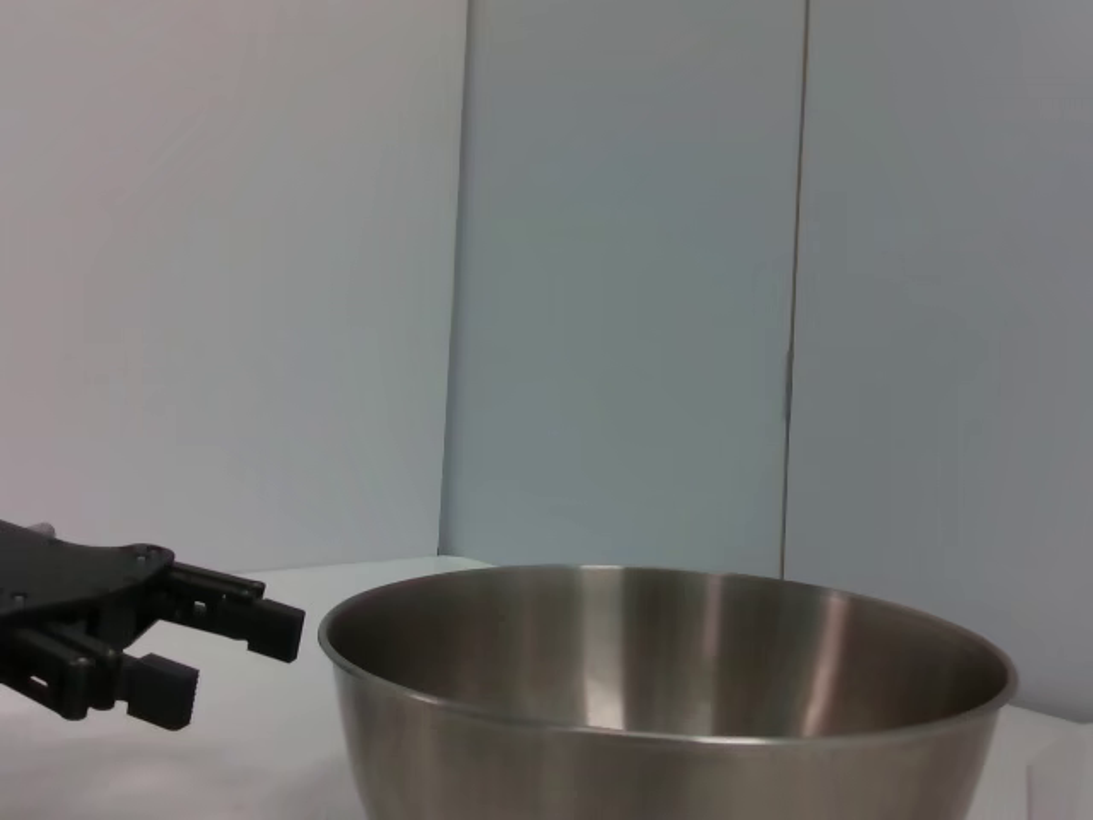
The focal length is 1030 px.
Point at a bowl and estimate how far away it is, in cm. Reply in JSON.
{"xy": [666, 752], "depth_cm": 24.7}
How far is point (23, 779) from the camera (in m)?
0.44
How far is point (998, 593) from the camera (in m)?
0.61
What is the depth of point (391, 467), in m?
0.99
